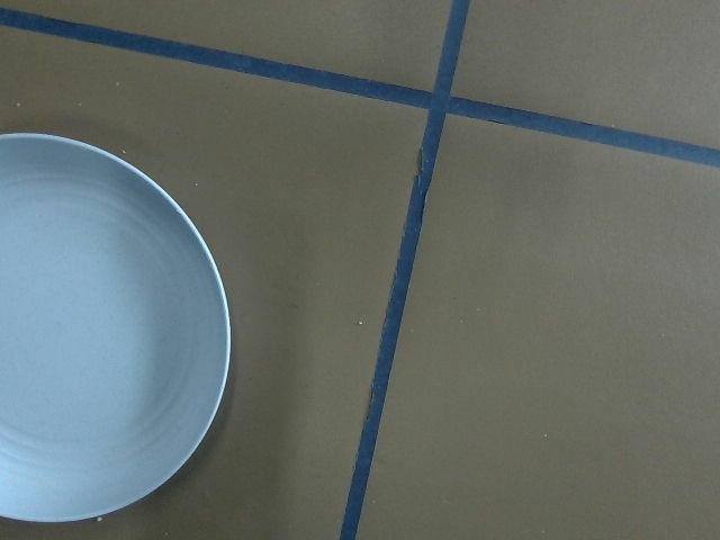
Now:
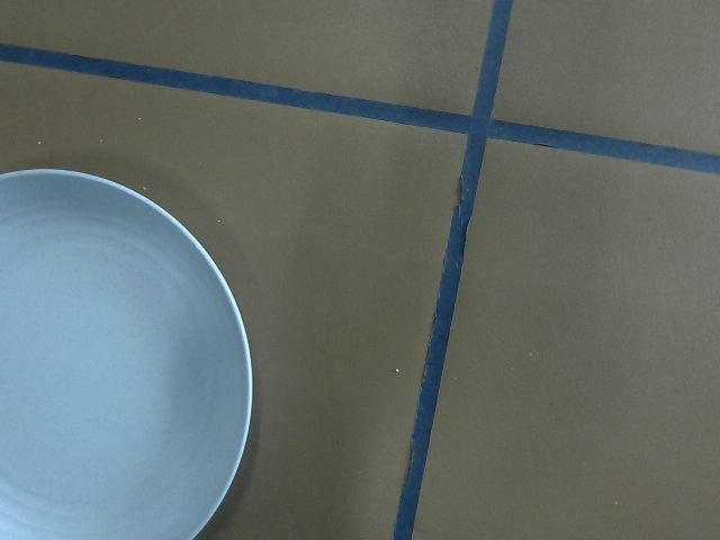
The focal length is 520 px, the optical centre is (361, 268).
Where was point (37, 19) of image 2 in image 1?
out of view
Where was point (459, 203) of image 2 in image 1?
[419, 173]
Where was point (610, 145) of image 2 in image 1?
[555, 123]
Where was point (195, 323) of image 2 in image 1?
[175, 280]
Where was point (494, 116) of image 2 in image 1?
[453, 93]
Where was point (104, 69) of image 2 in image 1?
[80, 33]
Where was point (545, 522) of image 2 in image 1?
[485, 452]
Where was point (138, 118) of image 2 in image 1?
[116, 83]
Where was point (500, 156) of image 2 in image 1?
[457, 131]
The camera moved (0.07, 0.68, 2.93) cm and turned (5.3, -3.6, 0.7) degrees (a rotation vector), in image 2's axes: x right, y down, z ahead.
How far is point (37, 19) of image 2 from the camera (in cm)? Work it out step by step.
Same point in image 1: out of view, so can't triangulate
Estimated depth ≈ 30.3 cm
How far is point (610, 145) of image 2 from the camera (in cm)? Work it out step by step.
Same point in image 1: (555, 123)
Lens distortion: small
With the camera's turn undone = (555, 123) rotated by (-5.3, 3.6, -0.7) degrees = (587, 168)
Disparity in x = 587 − 610 = -23 px
Pixels from centre = 587 − 361 = 226 px
Depth = (focal length × move right − pixels from centre × move ahead) ÷ disparity = (520 × 0.07 − 226 × 2.93) ÷ (-23) = (36.4 − 662.18) ÷ (-23) = -625.78 ÷ (-23) = 27.2 cm
